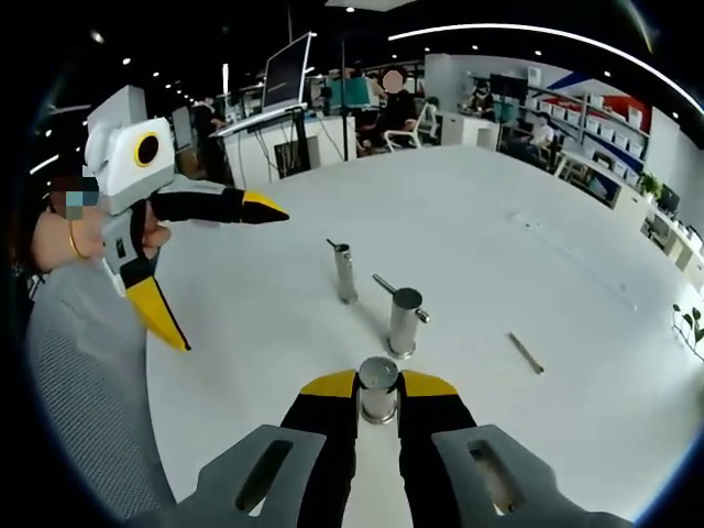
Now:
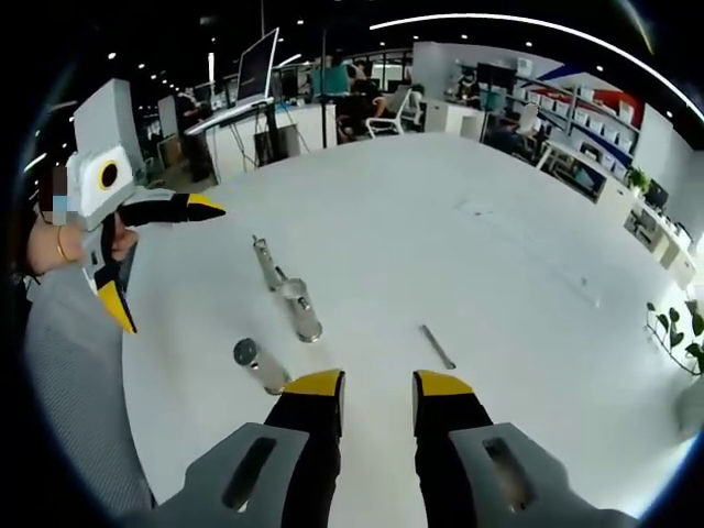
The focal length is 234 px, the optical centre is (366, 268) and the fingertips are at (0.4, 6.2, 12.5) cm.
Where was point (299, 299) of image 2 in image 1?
[416, 311]
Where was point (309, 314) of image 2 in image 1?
[415, 325]
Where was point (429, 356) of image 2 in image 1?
[517, 362]
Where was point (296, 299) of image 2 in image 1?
[411, 311]
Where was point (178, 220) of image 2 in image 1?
[228, 220]
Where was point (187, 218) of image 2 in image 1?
[240, 218]
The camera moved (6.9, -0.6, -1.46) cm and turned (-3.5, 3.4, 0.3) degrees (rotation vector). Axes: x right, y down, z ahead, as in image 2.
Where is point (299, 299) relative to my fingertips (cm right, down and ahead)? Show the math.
Match in image 1: (416, 311)
Lens distortion: small
With the camera's turn undone = (416, 311) rotated by (3.5, -3.4, -0.3) degrees = (401, 296)
Parallax in x = 401 - 299 = 102 px
Pixels from centre = 401 - 366 = 35 px
Depth = (focal length * move right - pixels from centre * move ahead) / parallax = (234 * 6.9 - 35 * (-1.46)) / 102 = (1614.6 - (-51.1)) / 102 = 1665.7 / 102 = 16.3 cm
Right of the camera ~ -4.8 cm
Down from the camera ~ 2.3 cm
Offset = (right, down, depth) - fingertips = (-4.8, 2.3, 16.3) - (0.4, 6.2, 12.5) = (-5.2, -3.9, 3.8) cm
Is that point where the fingertips would close? no
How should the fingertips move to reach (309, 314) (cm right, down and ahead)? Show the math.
Match in image 1: (415, 325)
Lens distortion: small
With the camera's turn undone = (415, 325) rotated by (3.5, -3.4, -0.3) degrees = (400, 309)
Parallax in x = 400 - 309 = 91 px
Pixels from centre = 400 - 366 = 34 px
Depth = (focal length * move right - pixels from centre * move ahead) / parallax = (234 * 6.9 - 34 * (-1.46)) / 91 = (1614.6 - (-49.64)) / 91 = 1664.24 / 91 = 18.3 cm
Right of the camera ~ -4.6 cm
Down from the camera ~ 3.7 cm
Offset = (right, down, depth) - fingertips = (-4.6, 3.7, 18.3) - (0.4, 6.2, 12.5) = (-5.0, -2.5, 5.8) cm
Is that point where the fingertips would close? no
